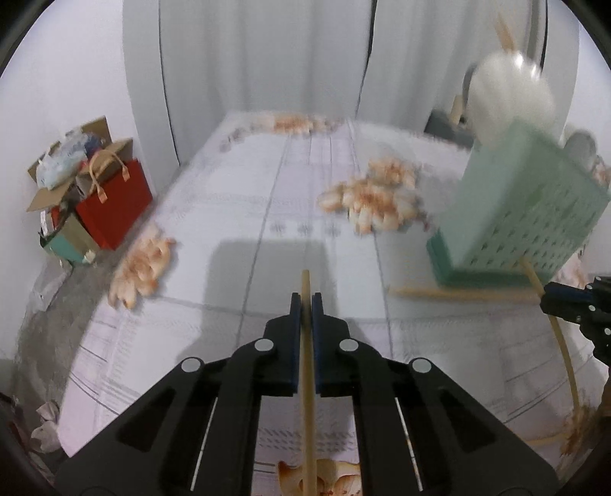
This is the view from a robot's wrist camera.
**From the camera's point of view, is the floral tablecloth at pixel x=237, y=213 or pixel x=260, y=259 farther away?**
The floral tablecloth at pixel x=237, y=213 is further.

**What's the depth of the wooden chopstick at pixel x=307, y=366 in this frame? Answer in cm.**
Roughly 10.8 cm from the viewpoint.

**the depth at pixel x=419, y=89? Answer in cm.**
I'd say 88.0 cm.

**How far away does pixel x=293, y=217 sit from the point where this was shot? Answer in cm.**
I'd estimate 22.1 cm.

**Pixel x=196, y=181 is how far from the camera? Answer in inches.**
10.2 in or so.

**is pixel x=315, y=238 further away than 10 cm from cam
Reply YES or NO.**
YES

